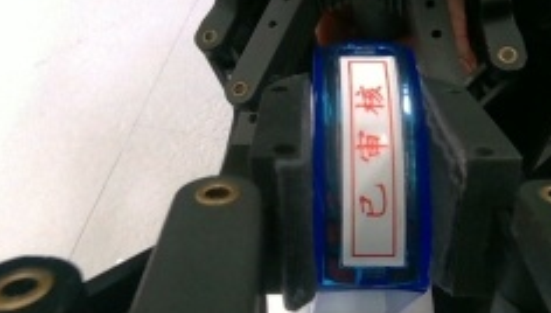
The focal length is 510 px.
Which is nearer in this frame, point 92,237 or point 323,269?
point 323,269

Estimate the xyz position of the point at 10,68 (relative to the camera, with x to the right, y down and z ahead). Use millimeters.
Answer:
(-188, -63, 384)

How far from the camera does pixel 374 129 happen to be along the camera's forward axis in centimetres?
10.4

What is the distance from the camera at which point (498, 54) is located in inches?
5.60

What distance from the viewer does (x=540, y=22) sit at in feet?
0.862

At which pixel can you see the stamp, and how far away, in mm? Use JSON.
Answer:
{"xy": [372, 178], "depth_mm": 101}

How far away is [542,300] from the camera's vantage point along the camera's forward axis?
0.073 metres

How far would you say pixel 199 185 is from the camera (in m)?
0.084

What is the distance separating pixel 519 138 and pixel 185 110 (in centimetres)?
28.4

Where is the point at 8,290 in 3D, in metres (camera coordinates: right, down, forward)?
(-0.033, 0.017, 0.066)

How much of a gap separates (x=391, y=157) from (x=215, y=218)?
0.141 feet

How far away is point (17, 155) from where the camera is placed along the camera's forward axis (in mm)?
327

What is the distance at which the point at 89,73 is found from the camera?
389 mm

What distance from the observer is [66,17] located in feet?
1.431

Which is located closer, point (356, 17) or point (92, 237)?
point (356, 17)

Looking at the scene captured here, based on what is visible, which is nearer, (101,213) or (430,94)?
(430,94)

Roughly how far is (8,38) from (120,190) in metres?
0.181
